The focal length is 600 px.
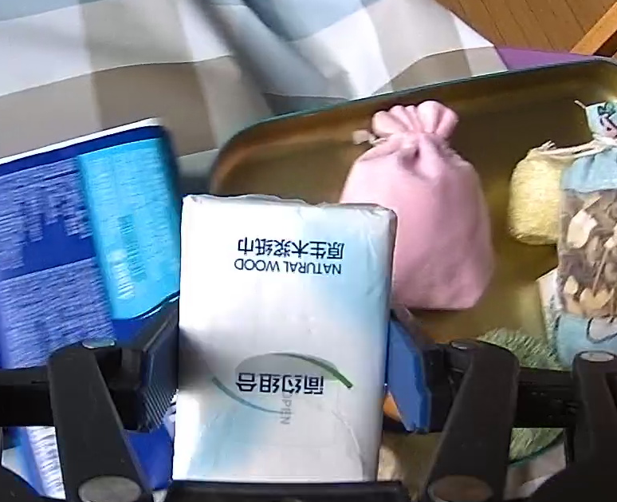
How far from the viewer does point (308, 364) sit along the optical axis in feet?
0.435

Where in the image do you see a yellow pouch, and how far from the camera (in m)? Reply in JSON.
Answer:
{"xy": [534, 197], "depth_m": 0.298}

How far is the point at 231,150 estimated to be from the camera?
29.1cm

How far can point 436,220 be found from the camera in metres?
0.268

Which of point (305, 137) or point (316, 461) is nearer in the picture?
point (316, 461)

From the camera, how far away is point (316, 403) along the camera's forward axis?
0.133 metres

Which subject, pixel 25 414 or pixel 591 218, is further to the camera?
pixel 591 218

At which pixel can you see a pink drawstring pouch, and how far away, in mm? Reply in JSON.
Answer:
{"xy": [422, 209], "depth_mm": 267}

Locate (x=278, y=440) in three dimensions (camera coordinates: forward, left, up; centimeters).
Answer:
(13.3, 0.7, -4.4)

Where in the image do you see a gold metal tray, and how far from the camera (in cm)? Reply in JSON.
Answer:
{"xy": [283, 137], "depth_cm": 30.6}

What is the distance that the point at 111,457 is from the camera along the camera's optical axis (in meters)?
0.069

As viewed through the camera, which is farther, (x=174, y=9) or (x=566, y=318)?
(x=174, y=9)

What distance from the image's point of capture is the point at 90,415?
7.8 cm

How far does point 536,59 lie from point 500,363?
1.100ft

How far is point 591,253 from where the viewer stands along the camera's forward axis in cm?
26.1

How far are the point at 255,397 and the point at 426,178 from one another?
168mm

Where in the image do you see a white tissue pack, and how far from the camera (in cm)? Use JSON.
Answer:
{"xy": [283, 337], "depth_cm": 13.2}

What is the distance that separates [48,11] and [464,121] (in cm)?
26.7

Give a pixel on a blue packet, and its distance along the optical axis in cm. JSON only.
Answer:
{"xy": [80, 241], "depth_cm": 23.1}

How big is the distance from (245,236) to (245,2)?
11.75 inches

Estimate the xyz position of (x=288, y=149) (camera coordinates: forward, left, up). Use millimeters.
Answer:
(313, 10, 54)

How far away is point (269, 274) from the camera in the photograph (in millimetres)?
132
